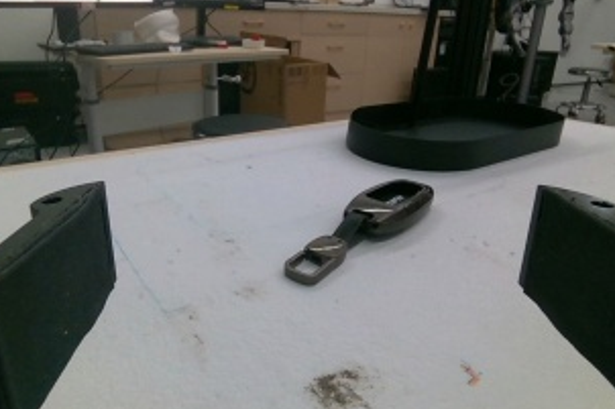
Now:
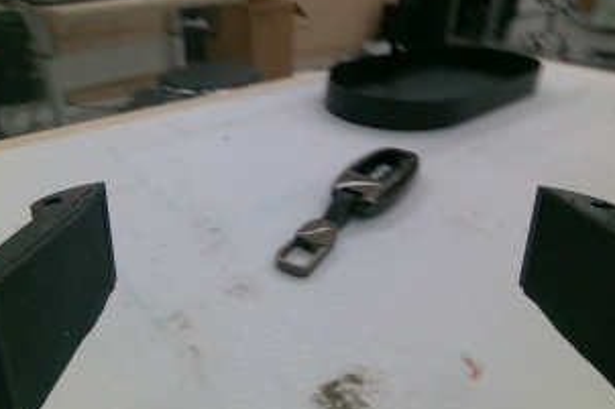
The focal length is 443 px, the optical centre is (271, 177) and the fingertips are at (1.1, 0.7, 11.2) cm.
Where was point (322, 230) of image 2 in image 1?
[332, 248]
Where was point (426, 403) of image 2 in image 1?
[420, 402]
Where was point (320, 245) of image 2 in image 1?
[328, 257]
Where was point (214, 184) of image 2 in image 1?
[233, 203]
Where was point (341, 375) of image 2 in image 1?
[337, 370]
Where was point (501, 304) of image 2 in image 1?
[505, 322]
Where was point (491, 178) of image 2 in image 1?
[506, 214]
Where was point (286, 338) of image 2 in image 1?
[287, 335]
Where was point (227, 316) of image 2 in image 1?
[232, 312]
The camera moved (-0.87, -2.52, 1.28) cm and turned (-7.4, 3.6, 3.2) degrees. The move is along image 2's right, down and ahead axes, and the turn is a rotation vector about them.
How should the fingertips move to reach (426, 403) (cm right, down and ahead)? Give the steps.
Same point in image 1: (420, 402)
Lens distortion: small
Without the rotation = (420, 402) rotated by (7.4, -3.6, -3.2) degrees = (393, 324)
Disparity in y = 324 - 403 = -79 px
Pixels from centre = 324 - 177 = 147 px
Depth = (focal length * move down - pixels from centre * move ahead) / disparity = (443 * (-2.52) - 147 * 1.28) / (-79) = (-1116.36 - 188.16) / (-79) = -1304.52 / (-79) = 16.5 cm
Right of the camera ~ 5.9 cm
Down from the camera ~ 8.5 cm
From the fingertips = (right, down, depth) - fingertips = (5.9, 8.5, 16.5) - (1.1, 0.7, 11.2) = (4.8, 7.8, 5.3) cm
Is that point where the fingertips would close? no
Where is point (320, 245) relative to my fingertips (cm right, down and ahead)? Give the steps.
Same point in image 1: (328, 257)
Lens distortion: small
Without the rotation = (328, 257) rotated by (7.4, -3.6, -3.2) degrees = (302, 196)
Disparity in y = 196 - 245 = -49 px
Pixels from centre = 196 - 177 = 19 px
Depth = (focal length * move down - pixels from centre * move ahead) / disparity = (443 * (-2.52) - 19 * 1.28) / (-49) = (-1116.36 - 24.32) / (-49) = -1140.68 / (-49) = 23.3 cm
Right of the camera = (x - centre x) * depth / focal length = (320 - 271) * 23.3 / 443 = 2.6 cm
Down from the camera = (y - centre y) * depth / focal length = (245 - 177) * 23.3 / 443 = 3.6 cm
From the fingertips = (right, down, depth) - fingertips = (2.6, 3.6, 23.3) - (1.1, 0.7, 11.2) = (1.5, 2.9, 12.1) cm
Is that point where the fingertips would close? no
